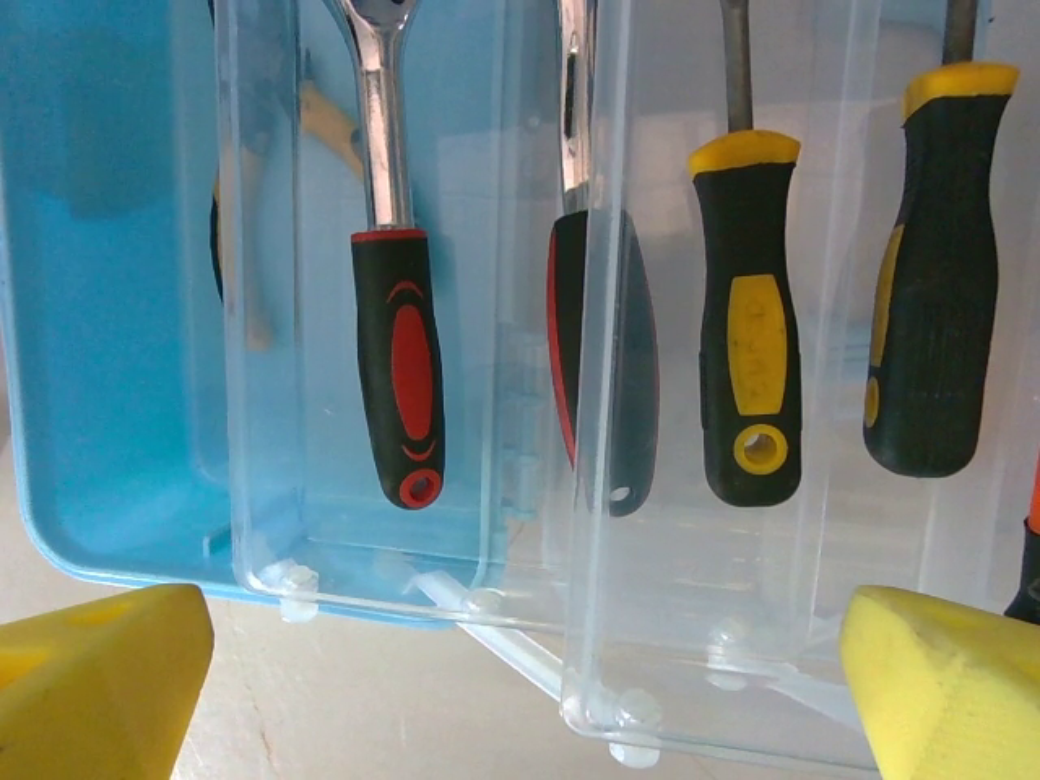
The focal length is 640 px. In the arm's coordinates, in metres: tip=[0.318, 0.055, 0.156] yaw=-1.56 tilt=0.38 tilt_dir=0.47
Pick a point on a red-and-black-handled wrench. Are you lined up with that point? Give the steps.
Red-and-black-handled wrench: pixel (398, 374)
Spot straight below the gripper: (591, 434)
Gap right in the picture ≈ -0.038 m
Gap up in the picture ≈ 0.030 m
Picture right, in the arm's axes = (cos(yaw), sin(yaw)) = (cos(-1.56), sin(-1.56)) = (0.011, -1.000)
Picture up, in the arm's axes = (-sin(yaw), cos(yaw)) = (1.000, 0.011)
Move = gap right * picture right + gap up * picture up = -0.038 * (0.011, -1.000) + 0.030 * (1.000, 0.011) = (0.030, 0.038) m
Goal = tip + move = (0.318, 0.055) + (0.030, 0.038) = (0.348, 0.093) m
Distance to move = sqrt(0.030^2 + 0.038^2) = 0.048 m
Lined up (within 0.02 m)? 0.048 >= 0.02, so no
